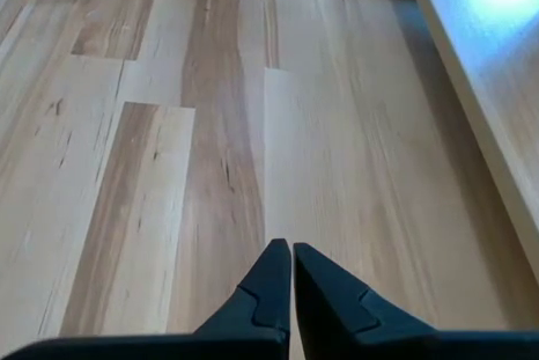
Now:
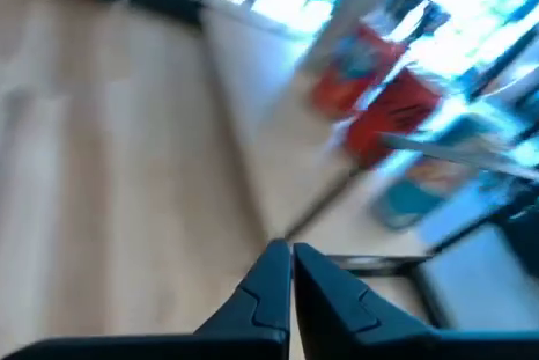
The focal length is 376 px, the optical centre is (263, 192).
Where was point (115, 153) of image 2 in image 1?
[274, 196]
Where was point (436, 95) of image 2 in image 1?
out of view
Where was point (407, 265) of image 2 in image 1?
out of view
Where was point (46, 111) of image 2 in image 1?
[177, 136]
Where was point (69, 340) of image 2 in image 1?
on the gripper
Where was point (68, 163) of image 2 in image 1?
[205, 223]
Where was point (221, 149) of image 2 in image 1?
[446, 171]
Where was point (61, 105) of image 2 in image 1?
[198, 124]
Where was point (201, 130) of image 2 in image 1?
[409, 138]
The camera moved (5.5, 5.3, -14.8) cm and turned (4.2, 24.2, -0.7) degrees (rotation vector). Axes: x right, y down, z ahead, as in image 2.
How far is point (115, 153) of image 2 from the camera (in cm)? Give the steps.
Same point in image 1: (274, 196)
Lens distortion: small
Without the rotation = (274, 196) rotated by (-4.2, -24.2, 0.7) degrees = (106, 225)
Shift in y = 225 - 153 = 72 px
Pixels from centre = 225 - 192 = 33 px
Depth = (focal length * move down - pixels from centre * move ahead) / shift = (376 * 5.3 - 33 * (-14.8)) / 72 = (1992.8 - (-488.4)) / 72 = 2481.2 / 72 = 34.5 cm
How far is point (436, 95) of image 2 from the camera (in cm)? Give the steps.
Same point in image 1: out of view, so can't triangulate
Depth ≈ 36.5 cm
